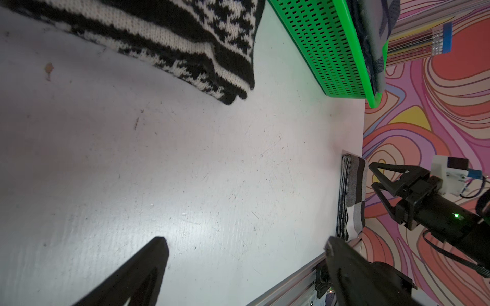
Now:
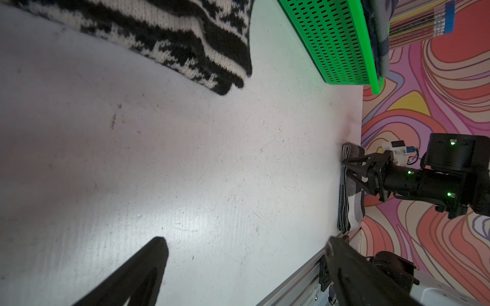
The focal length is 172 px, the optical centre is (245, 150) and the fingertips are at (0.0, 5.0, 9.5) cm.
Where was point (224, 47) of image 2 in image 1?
[231, 65]
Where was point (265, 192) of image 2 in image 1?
[264, 194]
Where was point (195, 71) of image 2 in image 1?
[205, 84]
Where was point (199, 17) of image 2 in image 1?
[211, 43]
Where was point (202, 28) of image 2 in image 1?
[213, 51]
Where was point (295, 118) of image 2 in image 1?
[295, 128]
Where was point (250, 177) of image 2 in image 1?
[250, 179]
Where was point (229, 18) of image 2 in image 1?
[236, 41]
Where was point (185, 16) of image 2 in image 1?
[200, 42]
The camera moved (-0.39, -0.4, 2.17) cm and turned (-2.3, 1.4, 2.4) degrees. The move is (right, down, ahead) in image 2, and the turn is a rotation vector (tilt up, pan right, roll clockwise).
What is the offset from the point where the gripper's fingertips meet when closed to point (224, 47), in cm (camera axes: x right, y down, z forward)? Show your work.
In image 1: (231, 65)
Lens distortion: small
Corrected for the turn = (231, 65) rotated by (2.3, -1.4, -2.4) degrees = (223, 57)
Shift in y = 57 - 47 = 10 px
Pixels from centre = 57 - 150 = -93 px
Depth = (focal length · move down - pixels from centre · move ahead) / shift = (172 · (-0.4) - (-93) · 2.17) / 10 = (-68.8 - (-201.81)) / 10 = 133.01 / 10 = 13.3 cm
Right of the camera ≈ -1.6 cm
Down from the camera ≈ -7.5 cm
From the fingertips = (right, down, depth) - fingertips = (-1.6, -7.5, 13.3) - (0.0, 5.0, 9.5) = (-1.6, -12.5, 3.8) cm
Between the fingers? no
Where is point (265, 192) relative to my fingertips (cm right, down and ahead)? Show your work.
In image 1: (264, 194)
Lens distortion: small
Corrected for the turn = (264, 194) rotated by (2.3, -1.4, -2.4) degrees = (261, 186)
Shift in y = 186 - 192 = -6 px, too small to triangulate
Depth by eye ≈ 24.5 cm
Right of the camera ≈ 2.9 cm
Down from the camera ≈ 5.6 cm
From the fingertips = (right, down, depth) - fingertips = (2.9, 5.6, 24.5) - (0.0, 5.0, 9.5) = (2.9, 0.6, 15.0) cm
Between the fingers? no
